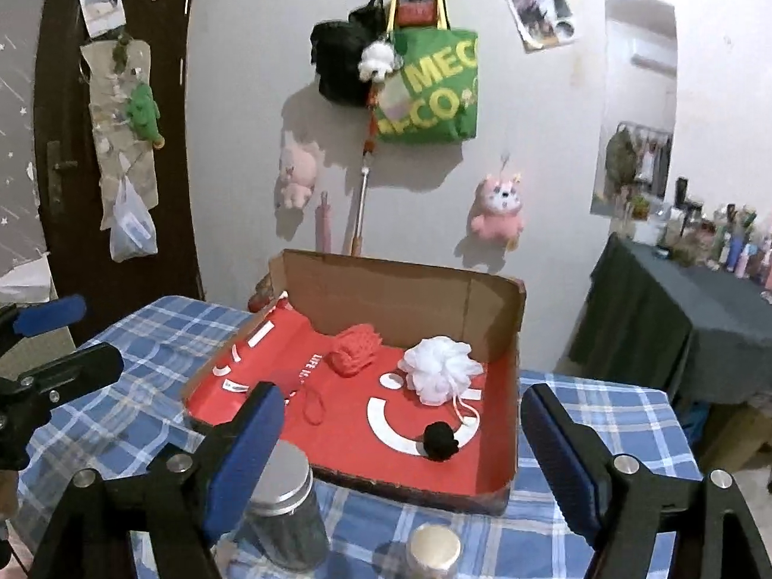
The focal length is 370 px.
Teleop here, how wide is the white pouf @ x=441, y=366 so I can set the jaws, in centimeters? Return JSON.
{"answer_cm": 8.8}

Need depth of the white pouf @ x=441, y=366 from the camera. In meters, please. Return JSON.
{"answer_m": 0.446}

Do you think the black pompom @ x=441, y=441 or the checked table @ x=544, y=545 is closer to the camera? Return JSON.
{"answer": "checked table"}

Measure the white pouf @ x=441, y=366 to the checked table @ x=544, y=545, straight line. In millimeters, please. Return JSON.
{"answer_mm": 248}

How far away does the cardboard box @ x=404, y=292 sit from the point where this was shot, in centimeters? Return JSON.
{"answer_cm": 51.7}

